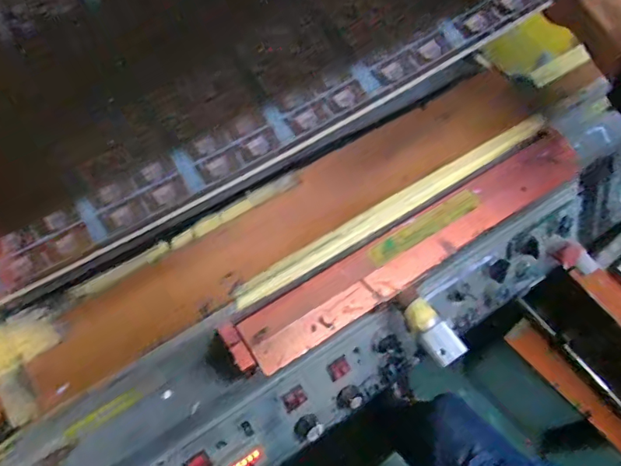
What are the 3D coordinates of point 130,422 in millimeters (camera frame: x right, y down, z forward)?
(-158, 167, 444)

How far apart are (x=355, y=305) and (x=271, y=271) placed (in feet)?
0.257

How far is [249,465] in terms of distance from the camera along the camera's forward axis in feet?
1.793

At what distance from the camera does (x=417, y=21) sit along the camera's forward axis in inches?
16.73

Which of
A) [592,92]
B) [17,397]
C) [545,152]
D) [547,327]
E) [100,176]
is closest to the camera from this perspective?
[17,397]

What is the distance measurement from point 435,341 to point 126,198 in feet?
1.064

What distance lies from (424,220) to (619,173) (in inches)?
15.27

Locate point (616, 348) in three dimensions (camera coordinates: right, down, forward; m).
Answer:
(0.556, 0.209, 0.913)

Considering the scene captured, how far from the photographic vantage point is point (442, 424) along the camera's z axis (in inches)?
30.60

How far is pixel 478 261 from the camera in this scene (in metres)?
0.620

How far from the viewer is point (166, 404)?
45.4 cm

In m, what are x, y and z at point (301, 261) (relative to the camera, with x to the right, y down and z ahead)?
(-0.008, 0.025, 0.431)

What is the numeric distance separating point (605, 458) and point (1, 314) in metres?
1.112

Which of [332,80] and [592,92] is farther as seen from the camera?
[592,92]

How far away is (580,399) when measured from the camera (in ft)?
3.347

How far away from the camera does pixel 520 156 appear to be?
1.617ft

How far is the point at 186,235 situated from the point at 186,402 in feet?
0.518

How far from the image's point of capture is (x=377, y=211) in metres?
0.456

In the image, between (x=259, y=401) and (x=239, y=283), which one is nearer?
(x=239, y=283)

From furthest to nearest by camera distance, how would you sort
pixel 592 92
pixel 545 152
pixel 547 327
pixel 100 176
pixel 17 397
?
pixel 547 327 → pixel 592 92 → pixel 545 152 → pixel 100 176 → pixel 17 397

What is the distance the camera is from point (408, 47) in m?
0.428

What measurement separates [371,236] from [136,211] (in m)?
0.202

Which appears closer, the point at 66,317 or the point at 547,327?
the point at 66,317
